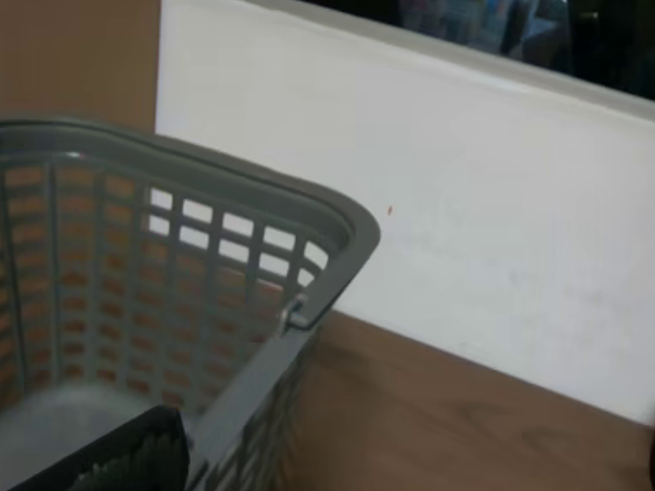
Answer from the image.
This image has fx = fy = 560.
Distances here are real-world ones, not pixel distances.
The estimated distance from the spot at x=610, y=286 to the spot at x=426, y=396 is 25.3 cm.
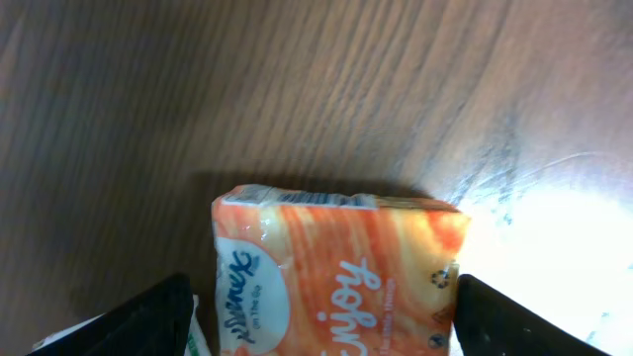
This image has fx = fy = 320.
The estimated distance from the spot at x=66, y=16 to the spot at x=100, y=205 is 7.3 cm.
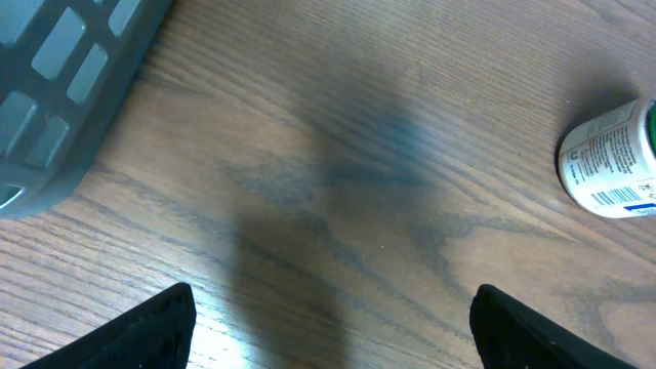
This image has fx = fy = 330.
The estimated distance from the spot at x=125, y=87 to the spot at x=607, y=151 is 27.7 cm.
